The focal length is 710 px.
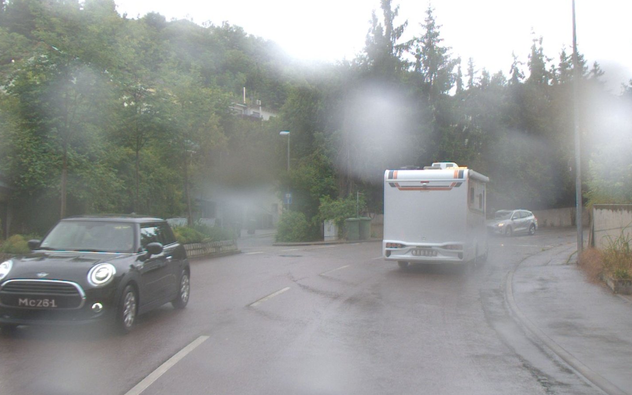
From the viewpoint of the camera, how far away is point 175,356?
7696 millimetres

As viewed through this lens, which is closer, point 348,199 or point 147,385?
point 147,385

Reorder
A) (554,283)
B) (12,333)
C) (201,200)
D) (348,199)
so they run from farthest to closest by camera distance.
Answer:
(201,200)
(348,199)
(554,283)
(12,333)

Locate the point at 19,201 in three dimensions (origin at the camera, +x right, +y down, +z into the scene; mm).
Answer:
(-14294, 209, 34515)

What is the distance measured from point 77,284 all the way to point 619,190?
15971 millimetres

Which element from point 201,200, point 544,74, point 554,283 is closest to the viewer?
point 554,283

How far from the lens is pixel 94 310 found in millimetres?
8379

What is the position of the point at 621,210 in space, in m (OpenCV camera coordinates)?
(7.44, 0.31, 17.24)

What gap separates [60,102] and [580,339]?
1229cm

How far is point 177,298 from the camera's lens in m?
10.5

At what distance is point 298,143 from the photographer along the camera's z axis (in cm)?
5859

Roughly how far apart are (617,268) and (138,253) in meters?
9.46

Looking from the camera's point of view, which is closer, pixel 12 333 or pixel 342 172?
pixel 12 333

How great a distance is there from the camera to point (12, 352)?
8.05 m

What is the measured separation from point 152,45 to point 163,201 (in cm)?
2850

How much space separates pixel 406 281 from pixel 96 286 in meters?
10.6

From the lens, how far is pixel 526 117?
50.9m

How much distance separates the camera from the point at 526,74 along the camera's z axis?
53003mm

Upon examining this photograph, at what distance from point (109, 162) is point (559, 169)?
30.3 metres

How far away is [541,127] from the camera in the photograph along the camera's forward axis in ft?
164

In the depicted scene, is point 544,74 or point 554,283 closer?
point 554,283

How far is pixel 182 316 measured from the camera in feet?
34.1

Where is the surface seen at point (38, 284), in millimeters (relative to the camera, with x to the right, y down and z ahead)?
(-3190, 952, 8208)
